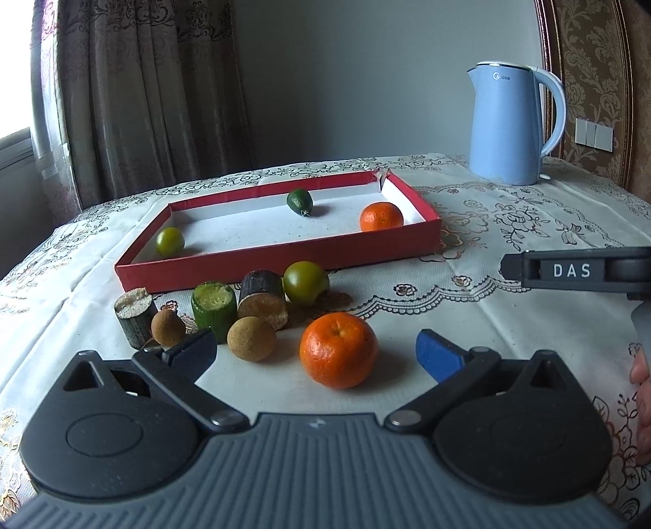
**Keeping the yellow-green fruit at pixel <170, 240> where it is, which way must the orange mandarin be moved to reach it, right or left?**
left

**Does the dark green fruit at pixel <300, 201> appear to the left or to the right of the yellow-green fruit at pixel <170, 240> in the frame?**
right

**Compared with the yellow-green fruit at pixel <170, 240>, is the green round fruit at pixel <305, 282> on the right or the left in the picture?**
right

